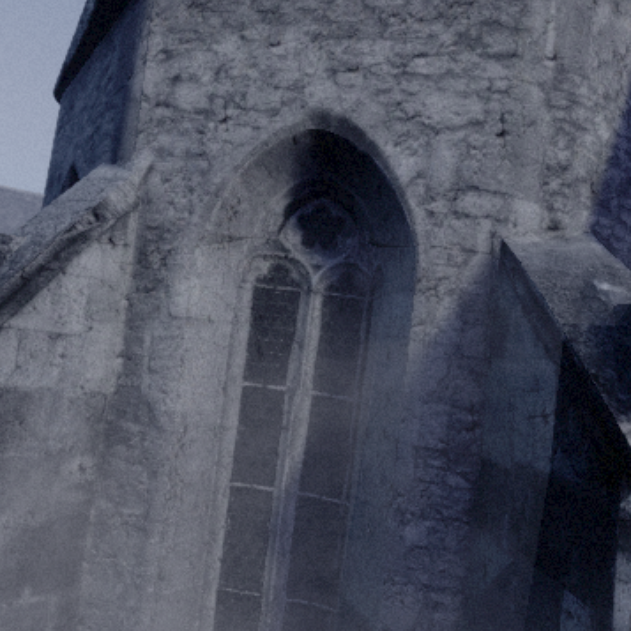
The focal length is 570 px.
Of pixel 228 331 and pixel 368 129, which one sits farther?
pixel 228 331

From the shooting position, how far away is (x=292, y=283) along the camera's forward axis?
3.87 metres

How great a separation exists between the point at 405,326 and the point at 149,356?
5.09 feet

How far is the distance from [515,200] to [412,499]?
1.74 metres

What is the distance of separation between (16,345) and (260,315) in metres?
1.57

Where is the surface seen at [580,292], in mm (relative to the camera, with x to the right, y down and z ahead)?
(1186, -118, 2775)

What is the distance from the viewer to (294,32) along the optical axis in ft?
11.3

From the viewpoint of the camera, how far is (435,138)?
332 cm

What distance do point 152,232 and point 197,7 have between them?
151 centimetres

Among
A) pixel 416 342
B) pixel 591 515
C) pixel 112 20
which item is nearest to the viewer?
pixel 591 515

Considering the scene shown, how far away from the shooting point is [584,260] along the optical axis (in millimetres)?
3110

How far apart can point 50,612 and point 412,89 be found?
3756 millimetres

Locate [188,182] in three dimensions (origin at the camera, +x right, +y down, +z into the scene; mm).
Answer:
(-818, -846, 3455)

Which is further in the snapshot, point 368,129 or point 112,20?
point 112,20

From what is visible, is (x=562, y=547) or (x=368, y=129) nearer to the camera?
(x=562, y=547)

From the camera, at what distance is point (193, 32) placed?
3.52 m

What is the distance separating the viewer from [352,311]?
12.4ft

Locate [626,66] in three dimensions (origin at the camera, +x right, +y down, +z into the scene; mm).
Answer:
(1876, -1549, 3689)

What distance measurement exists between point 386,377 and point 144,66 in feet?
8.35

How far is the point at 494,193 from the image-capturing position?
3278mm

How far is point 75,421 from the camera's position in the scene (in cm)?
328

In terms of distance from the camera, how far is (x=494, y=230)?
10.7 feet

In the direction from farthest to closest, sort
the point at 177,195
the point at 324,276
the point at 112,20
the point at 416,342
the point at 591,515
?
the point at 112,20 > the point at 324,276 > the point at 177,195 > the point at 416,342 > the point at 591,515
